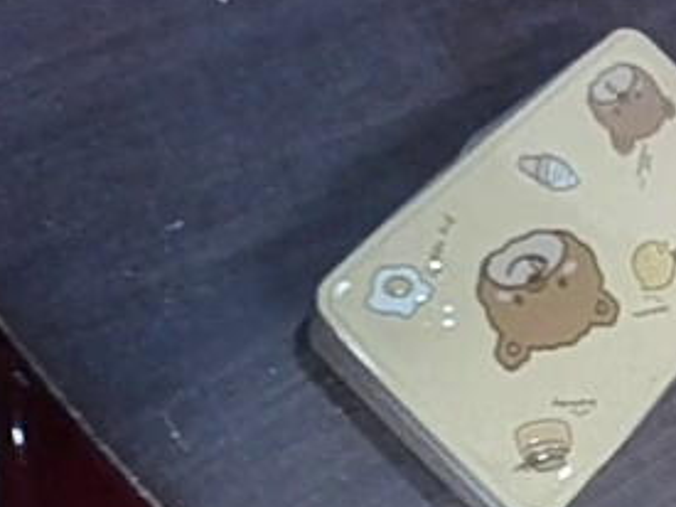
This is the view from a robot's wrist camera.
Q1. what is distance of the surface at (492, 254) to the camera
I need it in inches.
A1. Its depth is about 11.7 in.

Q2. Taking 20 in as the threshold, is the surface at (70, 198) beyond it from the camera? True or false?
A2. False.

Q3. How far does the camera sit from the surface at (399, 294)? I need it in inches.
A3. Approximately 11.4 in.

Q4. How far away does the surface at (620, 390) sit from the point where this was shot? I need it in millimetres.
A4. The depth is 286 mm.

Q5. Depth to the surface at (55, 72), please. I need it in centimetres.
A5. Roughly 35.4 cm from the viewpoint.

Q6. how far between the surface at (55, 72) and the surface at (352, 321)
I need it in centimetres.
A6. ~18.2 cm

